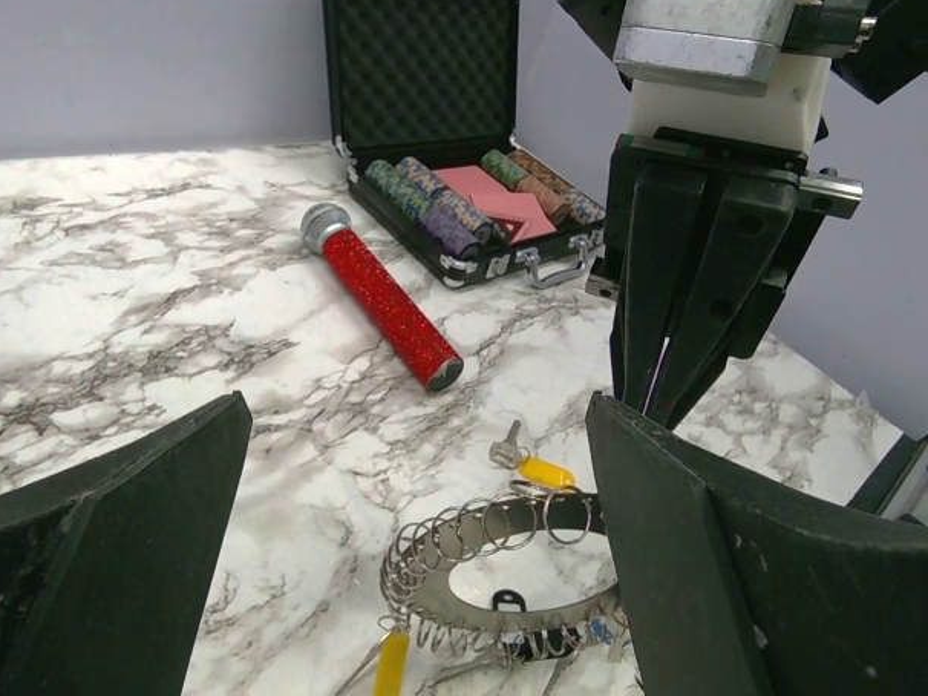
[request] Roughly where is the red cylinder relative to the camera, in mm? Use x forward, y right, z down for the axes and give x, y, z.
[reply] (515, -32, -7)
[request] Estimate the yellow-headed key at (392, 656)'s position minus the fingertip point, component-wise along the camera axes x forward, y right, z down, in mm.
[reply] (177, -21, 157)
